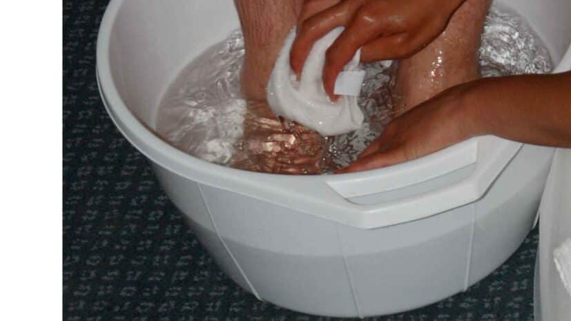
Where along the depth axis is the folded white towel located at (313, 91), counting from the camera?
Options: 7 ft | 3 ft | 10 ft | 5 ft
5 ft
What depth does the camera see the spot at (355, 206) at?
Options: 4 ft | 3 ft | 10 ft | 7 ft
4 ft
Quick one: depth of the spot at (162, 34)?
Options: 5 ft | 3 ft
5 ft
